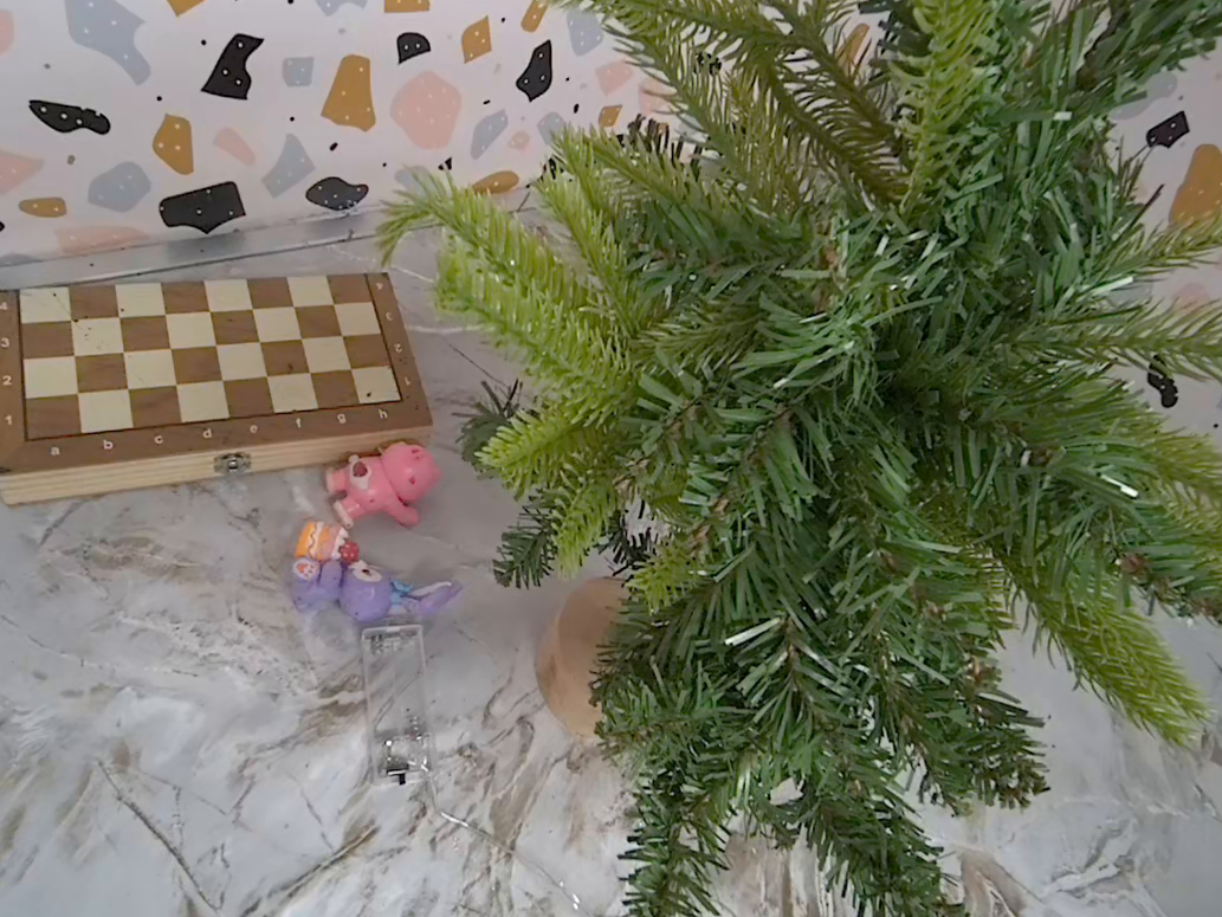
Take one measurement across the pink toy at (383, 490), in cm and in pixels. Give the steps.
Real size ≈ 6.5 cm
Endpoints: (333, 508), (439, 472)
Size in pixels = √((439 − 333)² + (508 − 472)²) = 112 px
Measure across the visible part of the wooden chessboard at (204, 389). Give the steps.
Real size ≈ 12.1 cm
Endpoints: (193, 281), (213, 474)
Size in pixels = √((213 − 193)² + (474 − 281)²) = 194 px
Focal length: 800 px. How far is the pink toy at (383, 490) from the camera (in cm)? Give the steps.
Depth = focal length × real size ÷ size in pixels = 800 × 6.5 ÷ 112 = 46.4 cm
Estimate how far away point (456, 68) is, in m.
0.57
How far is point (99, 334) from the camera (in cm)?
45.9
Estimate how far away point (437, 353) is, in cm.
56.0
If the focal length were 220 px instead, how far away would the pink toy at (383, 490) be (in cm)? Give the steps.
Depth = focal length × real size ÷ size in pixels = 220 × 6.5 ÷ 112 = 12.8 cm
